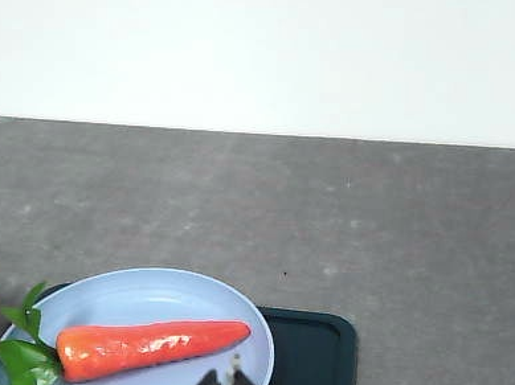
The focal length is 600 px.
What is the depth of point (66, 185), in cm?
69.2
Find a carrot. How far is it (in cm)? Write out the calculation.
Location: (90, 351)
Edge pixels: (60, 357), (228, 321)
Size in pixels = sqrt((228 - 60)**2 + (357 - 321)**2) = 172 px
Actual size ~ 12.4 cm
Depth = focal length * actual size / size in pixels = 600 * 12.4 / 172 = 43.3 cm
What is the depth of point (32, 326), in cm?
42.2
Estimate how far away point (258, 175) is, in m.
0.699
